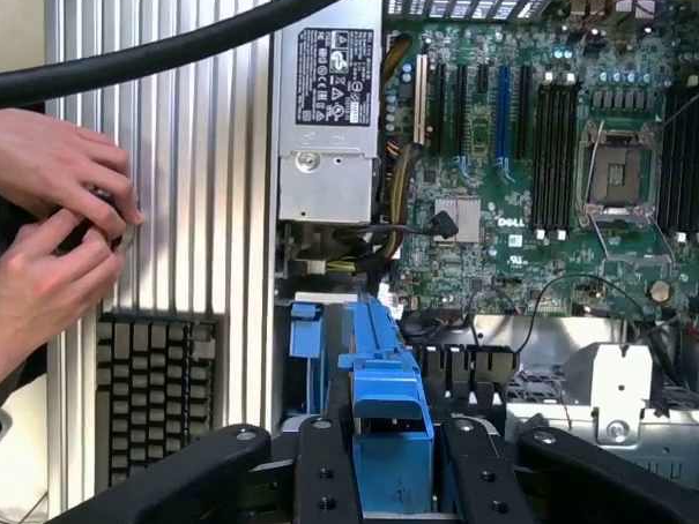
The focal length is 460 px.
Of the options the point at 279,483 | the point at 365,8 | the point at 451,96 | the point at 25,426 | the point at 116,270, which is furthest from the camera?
the point at 25,426

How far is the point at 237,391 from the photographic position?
0.482 meters

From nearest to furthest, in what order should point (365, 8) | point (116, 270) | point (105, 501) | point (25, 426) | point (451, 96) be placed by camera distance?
point (105, 501) → point (365, 8) → point (116, 270) → point (451, 96) → point (25, 426)

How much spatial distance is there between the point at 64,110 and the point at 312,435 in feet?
1.711

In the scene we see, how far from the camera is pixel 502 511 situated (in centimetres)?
7.8

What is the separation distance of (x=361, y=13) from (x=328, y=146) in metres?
0.090

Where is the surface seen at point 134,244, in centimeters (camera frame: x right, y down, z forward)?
(-23.3, -1.9, 49.1)

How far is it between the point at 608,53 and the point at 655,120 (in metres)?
0.081

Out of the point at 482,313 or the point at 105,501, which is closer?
the point at 105,501

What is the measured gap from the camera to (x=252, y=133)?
476 millimetres

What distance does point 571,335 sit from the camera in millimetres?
472

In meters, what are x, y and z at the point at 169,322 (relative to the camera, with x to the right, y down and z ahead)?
(-0.186, 0.063, 0.466)

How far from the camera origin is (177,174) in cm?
48.4

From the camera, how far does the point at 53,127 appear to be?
402mm

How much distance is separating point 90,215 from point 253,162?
0.163 metres

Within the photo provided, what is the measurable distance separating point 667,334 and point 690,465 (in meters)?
0.134

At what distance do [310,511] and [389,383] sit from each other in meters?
0.049

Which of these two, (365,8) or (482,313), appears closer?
(365,8)

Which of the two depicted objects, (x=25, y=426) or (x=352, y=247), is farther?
(x=25, y=426)

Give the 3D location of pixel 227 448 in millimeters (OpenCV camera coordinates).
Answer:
(-26, 40, 96)

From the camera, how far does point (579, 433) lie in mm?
381

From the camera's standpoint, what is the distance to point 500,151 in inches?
17.37

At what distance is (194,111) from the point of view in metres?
0.478
